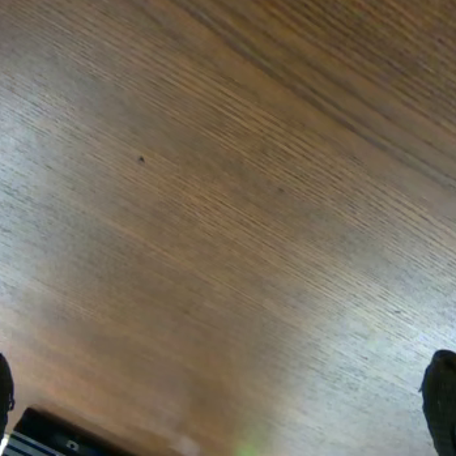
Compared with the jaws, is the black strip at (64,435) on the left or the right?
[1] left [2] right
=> [1]
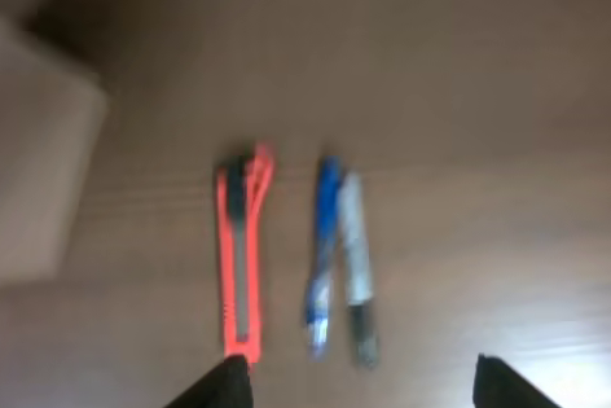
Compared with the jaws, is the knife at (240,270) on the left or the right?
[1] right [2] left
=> [2]
